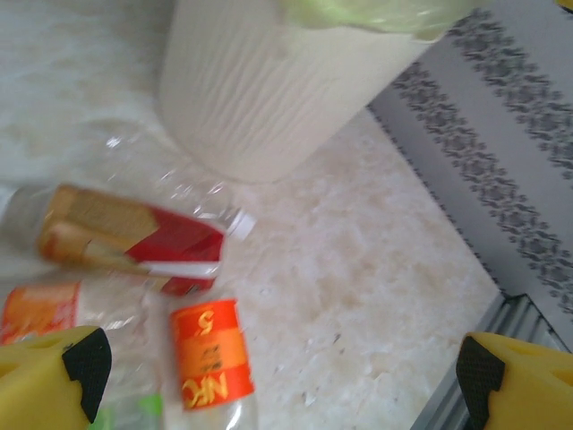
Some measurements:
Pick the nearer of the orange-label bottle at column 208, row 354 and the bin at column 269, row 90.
The orange-label bottle, it seems.
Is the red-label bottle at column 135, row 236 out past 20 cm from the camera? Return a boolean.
true
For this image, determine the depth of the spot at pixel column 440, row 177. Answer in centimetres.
Estimated at 72.8 cm.
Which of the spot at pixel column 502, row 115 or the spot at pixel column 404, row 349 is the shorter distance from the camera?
That's the spot at pixel column 404, row 349.
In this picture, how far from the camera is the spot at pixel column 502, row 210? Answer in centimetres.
About 66.2 cm from the camera.
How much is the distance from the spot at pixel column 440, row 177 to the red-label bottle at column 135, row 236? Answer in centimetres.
About 64.2 cm.
